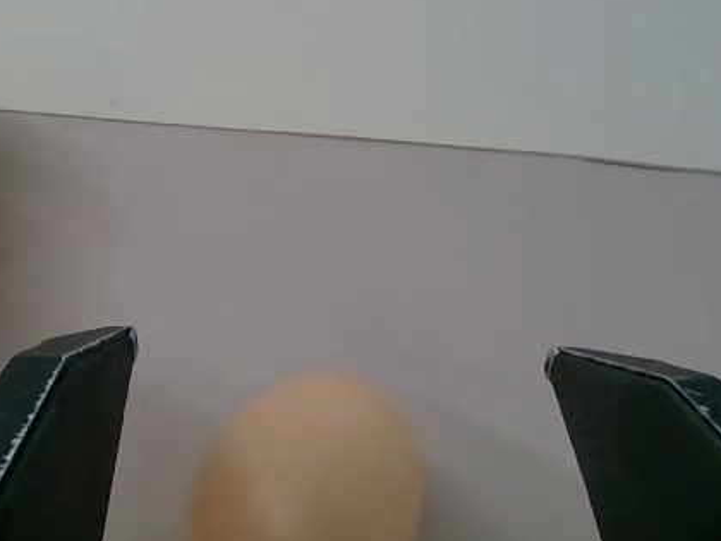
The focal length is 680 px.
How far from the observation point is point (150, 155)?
189 millimetres

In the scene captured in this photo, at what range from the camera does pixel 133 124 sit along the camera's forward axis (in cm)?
19.6

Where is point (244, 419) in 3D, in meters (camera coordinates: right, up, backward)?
(-0.019, -0.024, -0.107)

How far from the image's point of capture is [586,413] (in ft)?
0.305

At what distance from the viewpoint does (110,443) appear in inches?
3.28

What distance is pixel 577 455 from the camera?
0.095 metres

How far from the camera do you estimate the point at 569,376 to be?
0.320 ft

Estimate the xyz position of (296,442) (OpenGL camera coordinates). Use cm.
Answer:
(-1.0, -2.8, -10.8)

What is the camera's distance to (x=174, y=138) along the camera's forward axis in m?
0.197

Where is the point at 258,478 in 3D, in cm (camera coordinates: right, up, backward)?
(-1.6, -3.3, -10.4)

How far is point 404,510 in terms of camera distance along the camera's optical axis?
11.3cm

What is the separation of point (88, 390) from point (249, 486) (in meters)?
0.038

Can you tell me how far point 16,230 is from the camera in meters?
0.159
